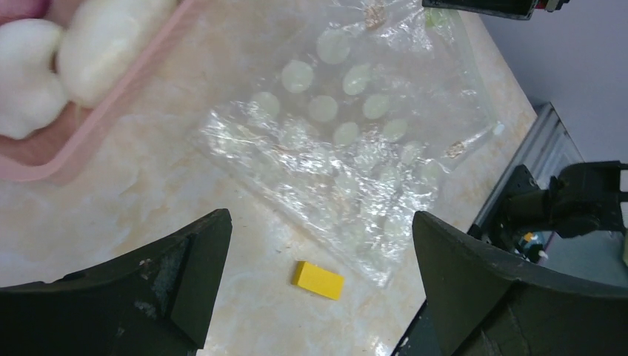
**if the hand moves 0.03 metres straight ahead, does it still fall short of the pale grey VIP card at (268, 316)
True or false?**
I can't find the pale grey VIP card in this picture.

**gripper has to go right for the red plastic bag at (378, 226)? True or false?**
I can't tell, because I don't see any red plastic bag.

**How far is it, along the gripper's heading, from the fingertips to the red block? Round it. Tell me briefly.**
I can't tell, because I don't see any red block.

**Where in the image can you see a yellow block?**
(318, 279)

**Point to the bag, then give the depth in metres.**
(348, 148), 0.39 metres

